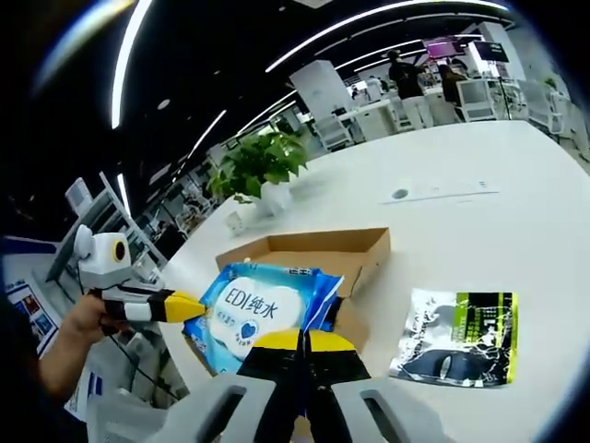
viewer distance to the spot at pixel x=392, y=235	0.3 m
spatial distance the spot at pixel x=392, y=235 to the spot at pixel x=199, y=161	6.3 m
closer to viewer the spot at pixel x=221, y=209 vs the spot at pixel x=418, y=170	the spot at pixel x=418, y=170
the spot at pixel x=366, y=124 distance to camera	2.5 m
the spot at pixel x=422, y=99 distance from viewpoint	1.7 m
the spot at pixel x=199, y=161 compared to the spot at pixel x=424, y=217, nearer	the spot at pixel x=424, y=217
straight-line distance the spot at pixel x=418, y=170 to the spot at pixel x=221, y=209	1.5 m
